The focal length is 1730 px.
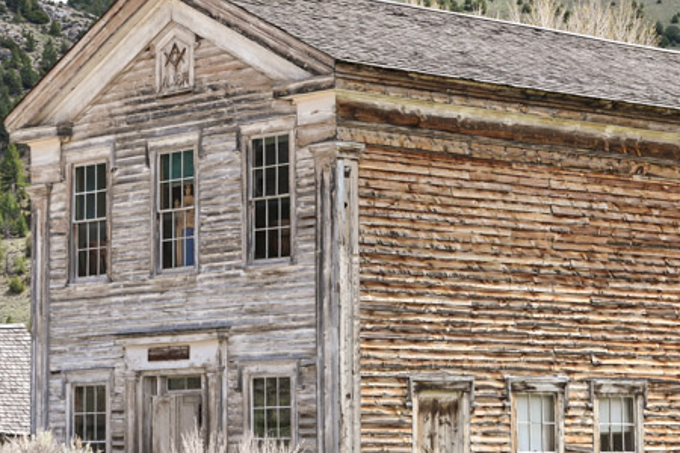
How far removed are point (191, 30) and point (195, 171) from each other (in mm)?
2013

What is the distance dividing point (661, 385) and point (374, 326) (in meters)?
5.47

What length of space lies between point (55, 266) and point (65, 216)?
79cm

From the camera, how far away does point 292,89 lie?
2254cm

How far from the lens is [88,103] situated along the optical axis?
25.9 metres

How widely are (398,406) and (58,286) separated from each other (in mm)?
6341

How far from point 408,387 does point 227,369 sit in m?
2.61

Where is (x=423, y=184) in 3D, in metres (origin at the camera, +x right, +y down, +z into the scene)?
(1.12, -0.55, 23.03)

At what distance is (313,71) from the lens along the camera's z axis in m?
22.4

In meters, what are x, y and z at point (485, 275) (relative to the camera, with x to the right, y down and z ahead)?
(2.00, 0.67, 23.63)

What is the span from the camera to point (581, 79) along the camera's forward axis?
84.6 ft

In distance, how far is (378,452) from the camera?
22134 mm

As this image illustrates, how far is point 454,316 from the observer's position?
2316 centimetres

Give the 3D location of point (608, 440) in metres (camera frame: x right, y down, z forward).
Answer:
(3.86, 3.08, 24.78)

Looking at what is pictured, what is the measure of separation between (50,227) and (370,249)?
6.14 metres

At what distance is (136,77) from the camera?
25264mm

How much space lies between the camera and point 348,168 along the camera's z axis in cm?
2222

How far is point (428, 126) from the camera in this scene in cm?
2310
